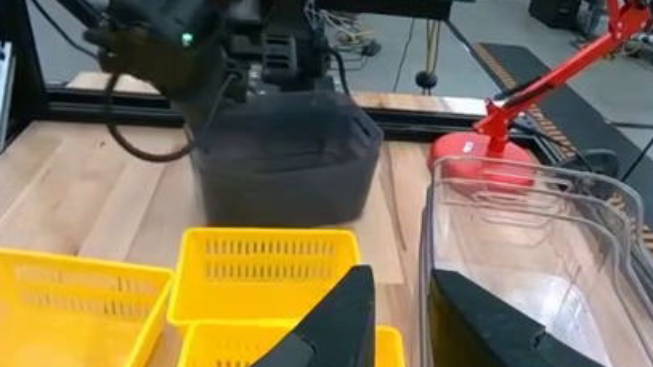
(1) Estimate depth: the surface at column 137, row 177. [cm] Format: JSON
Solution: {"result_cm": 62.8}
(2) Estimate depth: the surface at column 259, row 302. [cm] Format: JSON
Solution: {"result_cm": 47.0}
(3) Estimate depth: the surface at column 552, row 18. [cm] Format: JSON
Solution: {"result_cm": 447.6}
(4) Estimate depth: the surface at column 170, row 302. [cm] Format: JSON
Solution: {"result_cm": 39.4}
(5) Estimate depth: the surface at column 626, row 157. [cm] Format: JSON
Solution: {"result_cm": 257.5}
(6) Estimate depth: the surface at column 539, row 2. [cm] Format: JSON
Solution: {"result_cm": 464.6}
